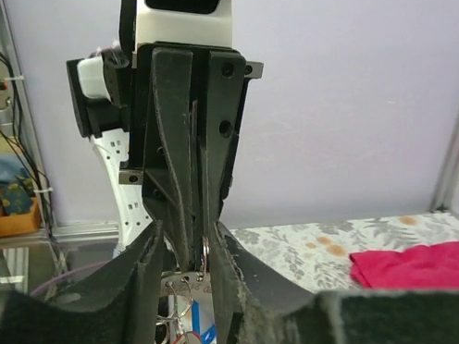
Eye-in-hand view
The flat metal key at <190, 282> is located 4.1 cm from the end effector's fingertips.
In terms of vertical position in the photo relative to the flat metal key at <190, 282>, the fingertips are further up.
